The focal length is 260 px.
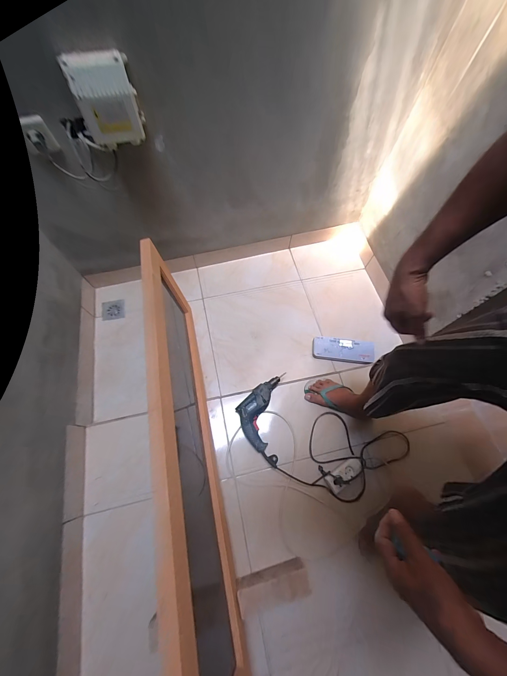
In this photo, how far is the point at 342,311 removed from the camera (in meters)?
1.274

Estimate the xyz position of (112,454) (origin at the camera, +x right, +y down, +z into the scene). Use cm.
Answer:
(-51.0, 42.4, 94.8)

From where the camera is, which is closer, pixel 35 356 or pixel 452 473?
pixel 35 356

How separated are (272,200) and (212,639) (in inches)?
55.74

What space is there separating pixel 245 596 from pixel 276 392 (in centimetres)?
59.5

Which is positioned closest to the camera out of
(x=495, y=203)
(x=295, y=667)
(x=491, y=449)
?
(x=495, y=203)

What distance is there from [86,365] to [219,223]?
808 millimetres

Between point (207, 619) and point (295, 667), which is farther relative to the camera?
point (295, 667)

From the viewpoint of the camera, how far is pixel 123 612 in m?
0.809

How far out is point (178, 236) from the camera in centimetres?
114.8

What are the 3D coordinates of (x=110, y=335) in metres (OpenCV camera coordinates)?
(-0.660, -0.010, 1.207)

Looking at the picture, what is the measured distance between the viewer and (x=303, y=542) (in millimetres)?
862

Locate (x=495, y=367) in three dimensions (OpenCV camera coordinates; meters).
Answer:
(0.425, 0.051, 0.458)

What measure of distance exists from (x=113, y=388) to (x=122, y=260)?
549 mm

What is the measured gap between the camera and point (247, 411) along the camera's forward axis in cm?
95.4

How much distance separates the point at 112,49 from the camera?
1.990 feet

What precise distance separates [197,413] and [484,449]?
3.549ft

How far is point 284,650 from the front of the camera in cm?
76.8

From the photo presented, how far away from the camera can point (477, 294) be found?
819mm

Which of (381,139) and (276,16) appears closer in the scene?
(276,16)

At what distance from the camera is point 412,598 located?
0.338 m

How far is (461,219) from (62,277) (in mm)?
1268

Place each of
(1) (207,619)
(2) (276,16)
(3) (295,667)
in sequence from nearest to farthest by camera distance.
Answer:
(2) (276,16)
(1) (207,619)
(3) (295,667)
